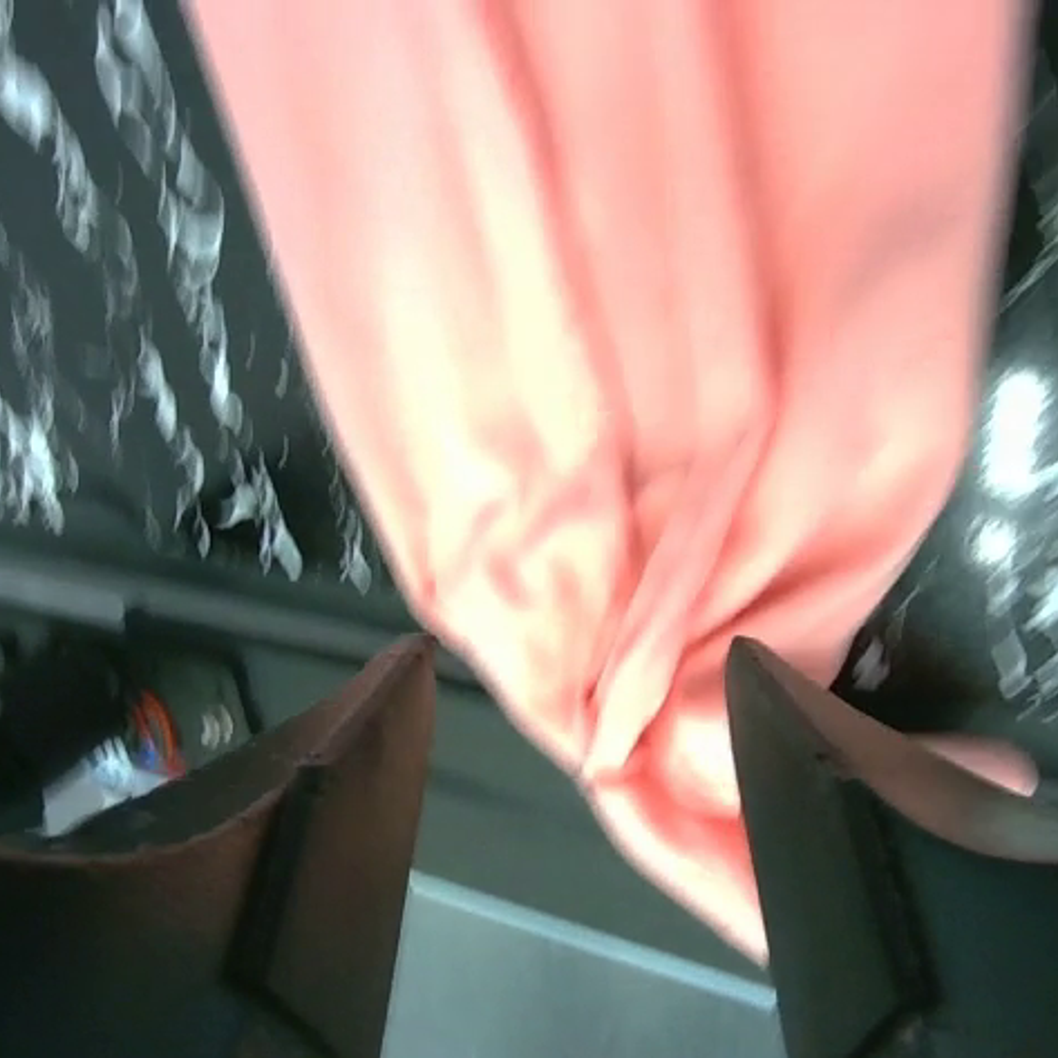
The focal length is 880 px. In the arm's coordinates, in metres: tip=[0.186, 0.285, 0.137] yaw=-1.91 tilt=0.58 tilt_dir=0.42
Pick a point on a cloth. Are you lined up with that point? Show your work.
Cloth: at (636, 269)
Spot straight below the gripper: (755, 442)
Offset right in the picture ~ -0.037 m
Offset up in the picture ~ 0.044 m
Picture right, in the arm's axes = (cos(yaw), sin(yaw)) = (cos(-1.91), sin(-1.91)) = (-0.333, -0.943)
Picture up, in the arm's axes = (-sin(yaw), cos(yaw)) = (0.943, -0.333)
Move = offset right * picture right + offset up * picture up = -0.037 * (-0.333, -0.943) + 0.044 * (0.943, -0.333) = (0.054, 0.020) m
Target = tip + move = (0.186, 0.285) + (0.054, 0.020) = (0.240, 0.305) m
Length of the move = sqrt(0.054**2 + 0.020**2) = 0.058 m
Lined up (within 0.02 m)? 0.058 >= 0.02, so no
